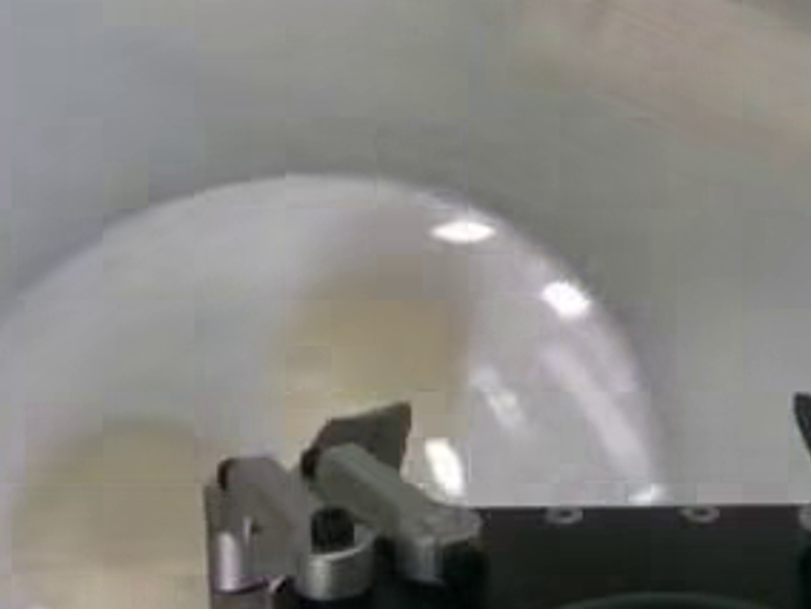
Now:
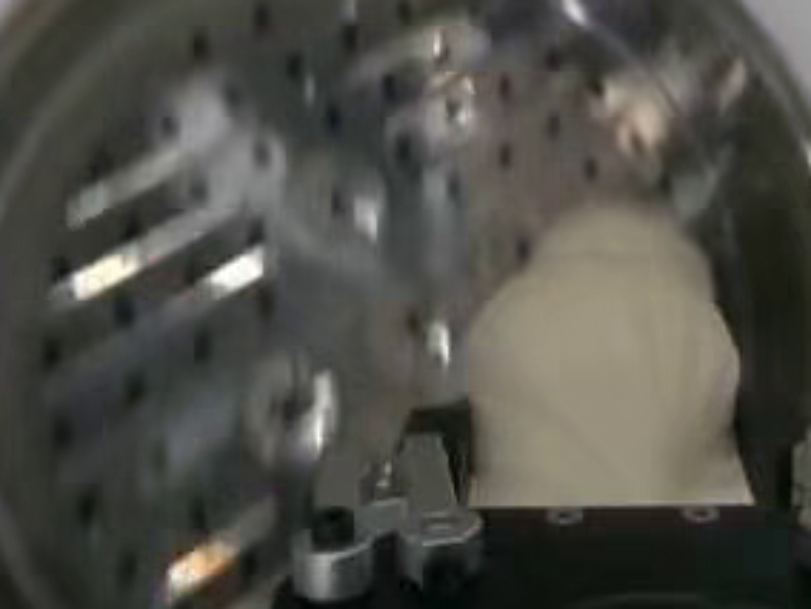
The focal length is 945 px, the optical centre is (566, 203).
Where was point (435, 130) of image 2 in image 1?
out of view
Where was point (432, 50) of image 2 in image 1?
out of view
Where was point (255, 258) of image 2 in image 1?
out of view
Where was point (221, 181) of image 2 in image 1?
out of view
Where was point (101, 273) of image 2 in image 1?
out of view
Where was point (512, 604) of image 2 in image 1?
on the gripper
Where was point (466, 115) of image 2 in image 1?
out of view
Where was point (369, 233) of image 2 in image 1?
out of view
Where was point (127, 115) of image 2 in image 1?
out of view
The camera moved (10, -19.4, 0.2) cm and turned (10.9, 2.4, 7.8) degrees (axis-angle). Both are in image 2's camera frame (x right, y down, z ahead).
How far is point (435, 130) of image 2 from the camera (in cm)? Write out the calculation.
Same point in image 1: out of view, so can't triangulate
Estimated depth ≈ 36.7 cm
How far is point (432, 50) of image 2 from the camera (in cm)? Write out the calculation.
Same point in image 1: out of view, so can't triangulate
Estimated depth ≈ 37.2 cm
